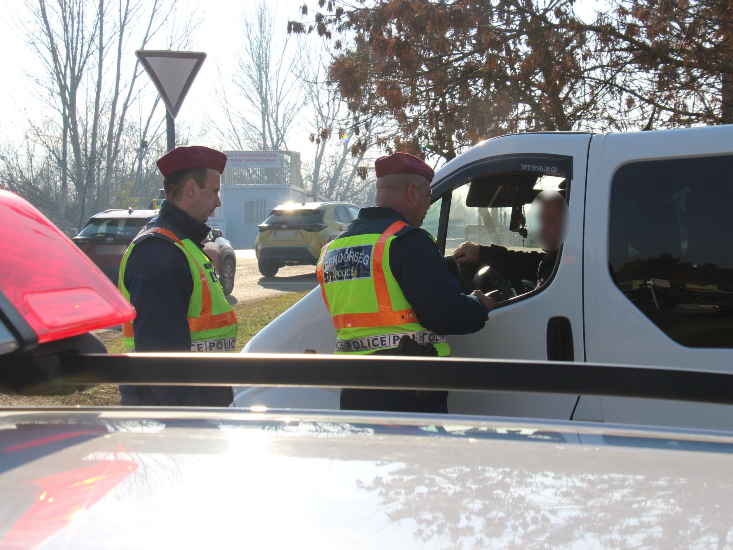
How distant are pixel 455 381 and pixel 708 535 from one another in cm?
50

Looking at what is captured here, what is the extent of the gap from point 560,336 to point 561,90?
614 cm

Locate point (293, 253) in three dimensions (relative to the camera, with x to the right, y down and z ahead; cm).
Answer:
(-157, -45, 1476)

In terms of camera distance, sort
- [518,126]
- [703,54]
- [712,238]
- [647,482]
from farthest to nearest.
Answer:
[518,126], [703,54], [712,238], [647,482]

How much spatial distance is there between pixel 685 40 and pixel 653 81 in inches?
23.6

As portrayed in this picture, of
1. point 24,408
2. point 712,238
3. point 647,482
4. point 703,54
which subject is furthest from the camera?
point 703,54

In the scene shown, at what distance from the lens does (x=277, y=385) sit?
4.60 feet

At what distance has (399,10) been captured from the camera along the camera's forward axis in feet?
29.0

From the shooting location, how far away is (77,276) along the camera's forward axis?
126 cm

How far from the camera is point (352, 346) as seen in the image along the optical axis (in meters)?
2.64

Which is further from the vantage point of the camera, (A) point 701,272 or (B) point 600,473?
(A) point 701,272

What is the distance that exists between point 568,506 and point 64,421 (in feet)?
3.42

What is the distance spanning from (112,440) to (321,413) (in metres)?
0.47

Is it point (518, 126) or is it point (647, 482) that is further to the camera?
point (518, 126)

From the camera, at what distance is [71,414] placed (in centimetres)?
154

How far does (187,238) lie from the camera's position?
279 centimetres

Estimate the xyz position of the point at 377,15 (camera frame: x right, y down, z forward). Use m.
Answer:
(0.15, -3.51, 9.31)

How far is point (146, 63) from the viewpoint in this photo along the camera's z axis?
540 centimetres

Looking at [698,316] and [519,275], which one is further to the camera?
[519,275]

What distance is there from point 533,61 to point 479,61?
0.98 metres

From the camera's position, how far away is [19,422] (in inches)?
57.3

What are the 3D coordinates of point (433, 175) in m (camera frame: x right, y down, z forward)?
(0.29, -0.43, 2.96)

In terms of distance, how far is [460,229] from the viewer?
3559 millimetres
